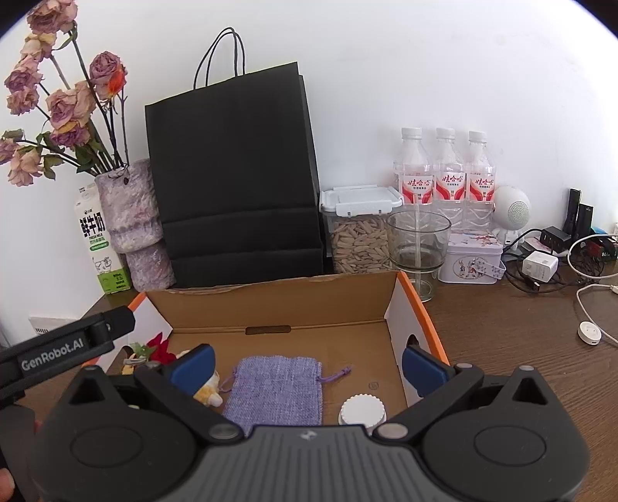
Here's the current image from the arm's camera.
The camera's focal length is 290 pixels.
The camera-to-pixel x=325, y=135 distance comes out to 43.8 cm.
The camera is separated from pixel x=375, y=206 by 37.6 cm.
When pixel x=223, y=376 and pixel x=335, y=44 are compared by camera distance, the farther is pixel x=335, y=44.
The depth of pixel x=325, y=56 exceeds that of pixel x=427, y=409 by 30.4 cm.
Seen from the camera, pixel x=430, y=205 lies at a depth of 42.6 cm.
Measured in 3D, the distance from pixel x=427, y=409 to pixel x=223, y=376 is 27.2 cm.
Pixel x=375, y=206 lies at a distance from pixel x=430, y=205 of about 11.9 cm.
